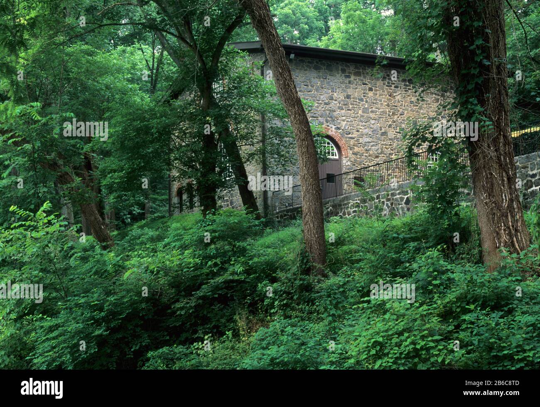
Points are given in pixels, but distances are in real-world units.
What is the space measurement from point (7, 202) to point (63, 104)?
15.1ft

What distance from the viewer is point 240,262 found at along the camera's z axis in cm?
1300

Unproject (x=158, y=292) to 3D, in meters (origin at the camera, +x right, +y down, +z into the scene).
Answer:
(-2.62, 2.10, 12.50)

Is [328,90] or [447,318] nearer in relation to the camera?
[447,318]

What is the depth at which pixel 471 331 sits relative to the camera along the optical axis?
8.33 m

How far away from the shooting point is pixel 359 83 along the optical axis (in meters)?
23.5

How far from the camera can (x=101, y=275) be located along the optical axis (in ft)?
43.8

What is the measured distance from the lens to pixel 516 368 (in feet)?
23.4

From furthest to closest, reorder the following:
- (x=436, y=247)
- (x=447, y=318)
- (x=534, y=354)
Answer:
(x=436, y=247) → (x=447, y=318) → (x=534, y=354)

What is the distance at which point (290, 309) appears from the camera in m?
11.3

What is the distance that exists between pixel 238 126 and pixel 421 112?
10455mm

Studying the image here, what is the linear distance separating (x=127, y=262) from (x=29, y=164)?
701 centimetres

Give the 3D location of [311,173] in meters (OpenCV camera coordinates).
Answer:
(0.97, -0.71, 12.34)

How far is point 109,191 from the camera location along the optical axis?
19.1m

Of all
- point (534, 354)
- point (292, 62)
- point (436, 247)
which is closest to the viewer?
point (534, 354)

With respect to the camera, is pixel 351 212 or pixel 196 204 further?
pixel 196 204

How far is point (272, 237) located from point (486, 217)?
22.2 feet

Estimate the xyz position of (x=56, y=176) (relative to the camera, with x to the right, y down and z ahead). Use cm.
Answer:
(-739, -94, 1834)

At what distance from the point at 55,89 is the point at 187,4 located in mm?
7347

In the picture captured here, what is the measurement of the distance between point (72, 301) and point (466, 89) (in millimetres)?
9527

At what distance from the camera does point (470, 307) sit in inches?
323

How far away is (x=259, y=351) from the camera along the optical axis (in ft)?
30.0

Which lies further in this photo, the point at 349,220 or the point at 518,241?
the point at 349,220
